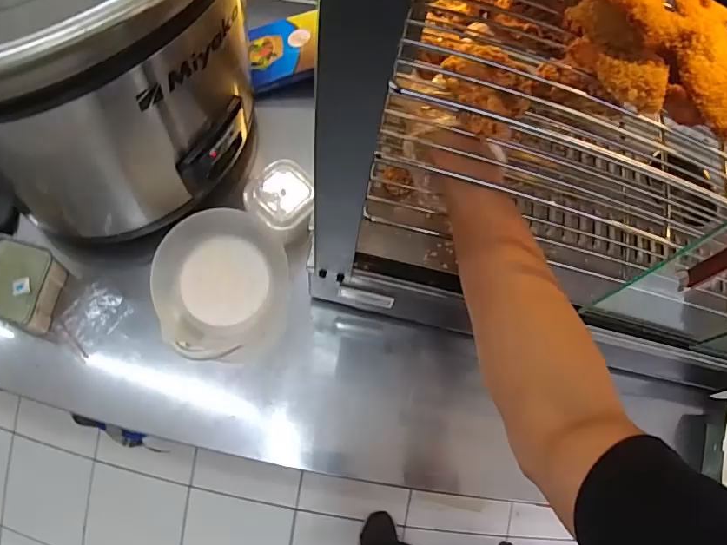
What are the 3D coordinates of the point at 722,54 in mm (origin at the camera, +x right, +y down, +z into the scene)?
(275, -177, 320)

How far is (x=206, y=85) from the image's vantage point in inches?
22.30

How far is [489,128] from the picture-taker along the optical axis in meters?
0.408

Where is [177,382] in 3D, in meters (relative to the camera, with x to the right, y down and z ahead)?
(-0.224, 0.129, 0.600)

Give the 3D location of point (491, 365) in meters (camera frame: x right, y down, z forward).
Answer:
(0.095, 0.069, 0.385)

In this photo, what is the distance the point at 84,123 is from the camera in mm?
514

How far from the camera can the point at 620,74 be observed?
1.058 feet

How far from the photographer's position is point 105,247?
661 mm

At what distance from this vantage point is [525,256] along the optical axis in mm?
393

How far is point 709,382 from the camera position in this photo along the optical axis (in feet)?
1.971

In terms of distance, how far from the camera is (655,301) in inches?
30.89

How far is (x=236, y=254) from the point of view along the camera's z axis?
23.85 inches
